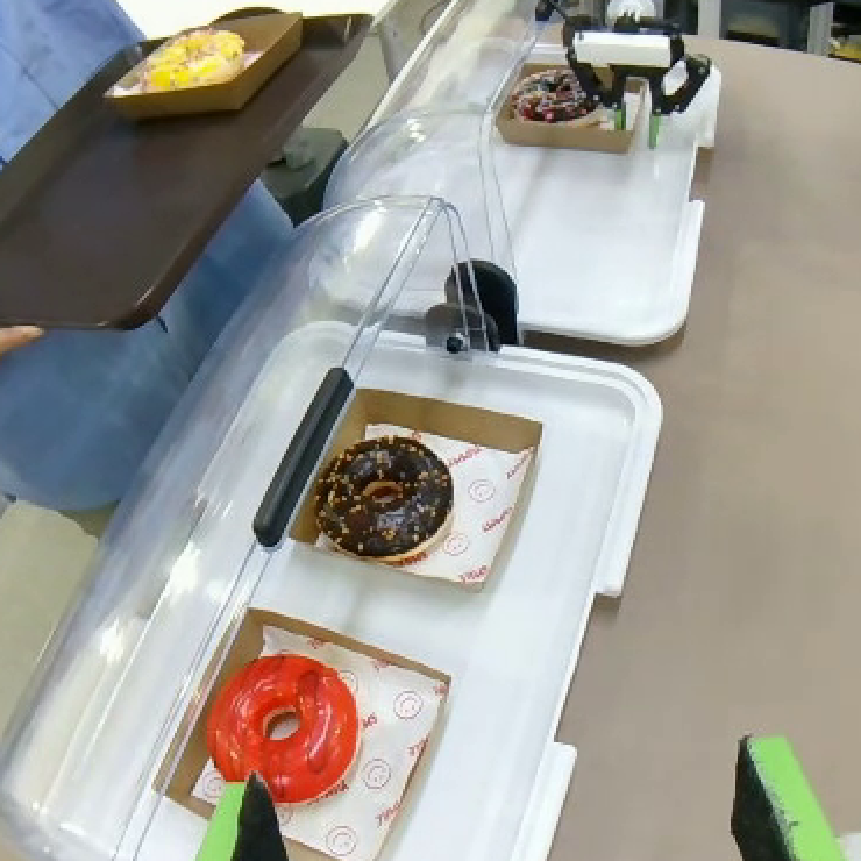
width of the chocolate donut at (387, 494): 9 centimeters
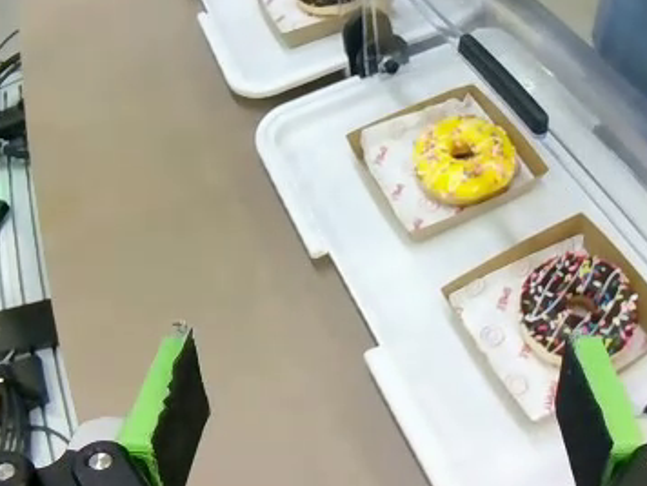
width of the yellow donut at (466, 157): 9 centimeters
